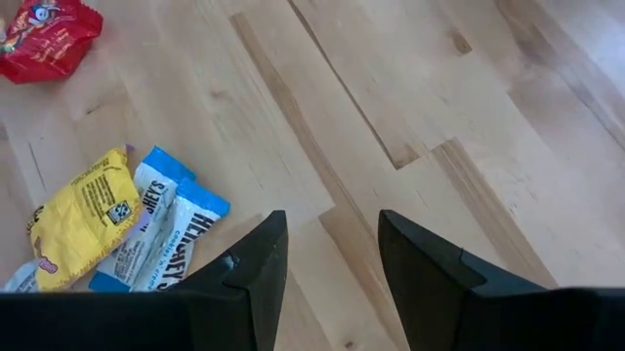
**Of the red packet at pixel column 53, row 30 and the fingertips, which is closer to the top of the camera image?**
The red packet at pixel column 53, row 30 is closer to the top edge than the fingertips.

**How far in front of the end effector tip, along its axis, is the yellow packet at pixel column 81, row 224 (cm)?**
5.7 centimetres in the pointing direction.

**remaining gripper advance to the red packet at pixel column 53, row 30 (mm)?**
Approx. 145 millimetres.

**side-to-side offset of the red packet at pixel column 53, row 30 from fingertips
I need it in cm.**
From here, 19.1 centimetres left.

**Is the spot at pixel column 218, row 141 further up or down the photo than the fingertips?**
The spot at pixel column 218, row 141 is further up in the photo.

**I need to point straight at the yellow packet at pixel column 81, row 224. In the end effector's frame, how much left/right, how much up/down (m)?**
It's 0.138 metres left and 0.032 metres down in the gripper's frame.

